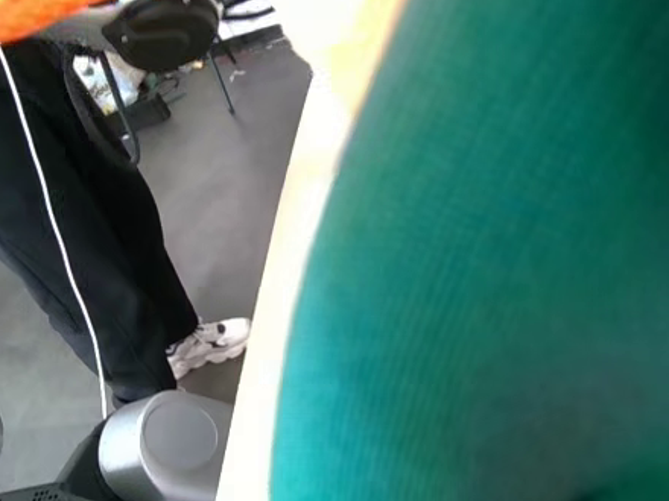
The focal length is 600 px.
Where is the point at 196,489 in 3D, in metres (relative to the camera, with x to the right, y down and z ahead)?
(-0.100, 0.174, 0.438)

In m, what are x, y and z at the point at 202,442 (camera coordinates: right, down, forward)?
(-0.099, 0.146, 0.458)

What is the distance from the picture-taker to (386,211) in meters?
0.048

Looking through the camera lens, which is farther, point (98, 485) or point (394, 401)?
point (98, 485)

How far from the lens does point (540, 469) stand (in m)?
0.059

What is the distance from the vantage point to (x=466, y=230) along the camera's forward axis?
0.156 feet

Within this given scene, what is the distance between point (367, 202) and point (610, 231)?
2.1 cm

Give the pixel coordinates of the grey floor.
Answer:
(28, 330)

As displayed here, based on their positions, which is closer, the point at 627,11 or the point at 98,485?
the point at 627,11

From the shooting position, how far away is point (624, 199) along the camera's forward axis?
48 mm

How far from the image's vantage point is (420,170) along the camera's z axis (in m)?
0.046

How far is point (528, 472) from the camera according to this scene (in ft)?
0.193

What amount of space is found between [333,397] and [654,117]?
0.111 feet

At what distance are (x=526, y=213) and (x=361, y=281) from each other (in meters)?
0.014

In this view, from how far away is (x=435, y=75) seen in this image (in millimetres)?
44

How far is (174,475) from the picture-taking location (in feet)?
1.398
